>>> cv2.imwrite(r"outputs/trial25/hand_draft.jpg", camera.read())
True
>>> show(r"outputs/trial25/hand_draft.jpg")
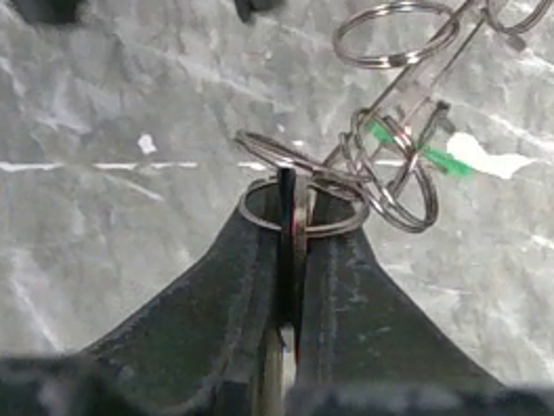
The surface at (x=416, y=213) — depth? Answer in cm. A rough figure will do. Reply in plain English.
About 36 cm from the camera.
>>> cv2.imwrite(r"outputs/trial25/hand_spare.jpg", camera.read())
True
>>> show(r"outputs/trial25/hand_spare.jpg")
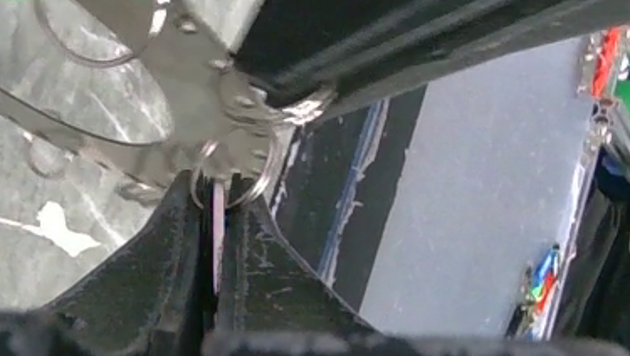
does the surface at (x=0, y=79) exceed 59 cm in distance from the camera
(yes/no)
no
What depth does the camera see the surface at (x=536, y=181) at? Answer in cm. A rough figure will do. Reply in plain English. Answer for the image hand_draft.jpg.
It's about 35 cm away.
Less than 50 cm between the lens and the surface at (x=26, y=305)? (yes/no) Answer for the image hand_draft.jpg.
yes
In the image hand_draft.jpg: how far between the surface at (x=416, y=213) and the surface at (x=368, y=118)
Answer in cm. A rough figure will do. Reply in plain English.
Close to 4 cm.
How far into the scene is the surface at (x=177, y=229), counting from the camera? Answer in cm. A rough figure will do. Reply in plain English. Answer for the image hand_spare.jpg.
About 11 cm from the camera.
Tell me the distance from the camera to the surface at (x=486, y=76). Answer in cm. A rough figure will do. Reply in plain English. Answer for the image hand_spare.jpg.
The camera is 57 cm from the surface at (x=486, y=76).
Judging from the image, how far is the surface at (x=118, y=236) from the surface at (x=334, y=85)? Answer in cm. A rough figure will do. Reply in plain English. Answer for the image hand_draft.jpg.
Around 11 cm, point to point.
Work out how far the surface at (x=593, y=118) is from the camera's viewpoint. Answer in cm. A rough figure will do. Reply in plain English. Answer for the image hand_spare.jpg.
That's 83 cm.
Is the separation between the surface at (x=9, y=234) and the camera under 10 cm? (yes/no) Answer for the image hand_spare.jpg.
no
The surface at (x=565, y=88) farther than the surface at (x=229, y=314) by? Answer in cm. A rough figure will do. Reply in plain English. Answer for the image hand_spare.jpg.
It's 65 cm farther away.
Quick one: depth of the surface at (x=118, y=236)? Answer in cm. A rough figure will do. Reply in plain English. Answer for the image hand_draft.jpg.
38 cm from the camera.
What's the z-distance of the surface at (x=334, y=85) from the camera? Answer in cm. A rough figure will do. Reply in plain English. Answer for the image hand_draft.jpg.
Depth: 35 cm.
